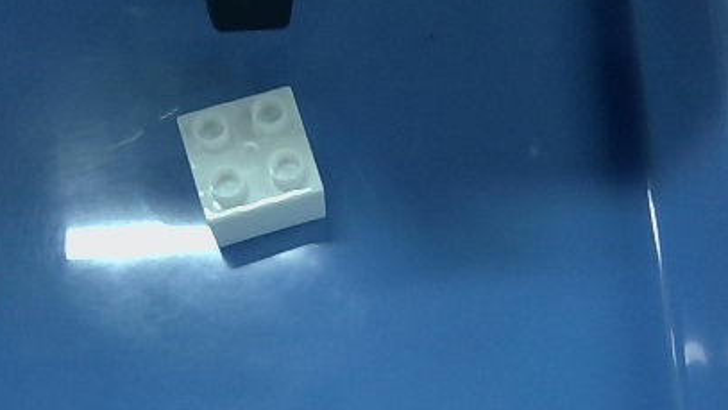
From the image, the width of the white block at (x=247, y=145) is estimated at 0.031 m.
